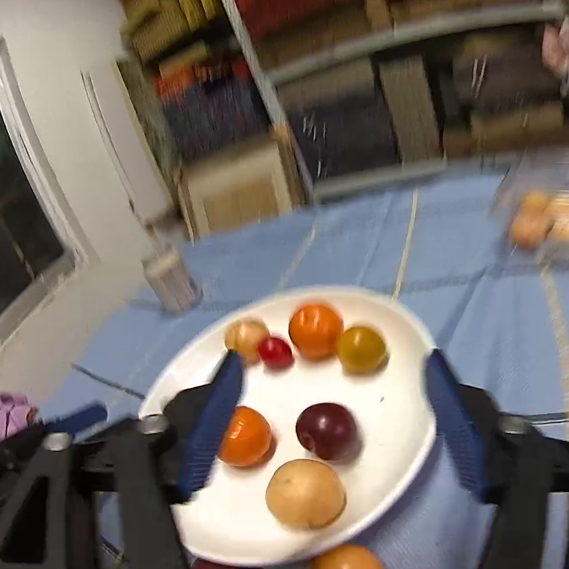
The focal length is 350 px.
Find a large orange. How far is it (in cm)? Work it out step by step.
Location: (314, 327)
Endpoints: (315, 303), (315, 359)
Size in pixels = 359 − 303 = 56 px
Physical size ≈ 4.8 cm
Distance from the camera = focal length × physical size / size in pixels = 350 × 4.8 / 56 = 30.0 cm
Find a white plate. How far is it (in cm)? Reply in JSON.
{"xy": [226, 524], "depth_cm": 18.0}
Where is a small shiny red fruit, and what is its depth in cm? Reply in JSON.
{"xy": [274, 350], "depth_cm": 29.5}
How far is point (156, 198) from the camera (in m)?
1.498
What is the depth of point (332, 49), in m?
1.061
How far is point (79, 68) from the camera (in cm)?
106.1
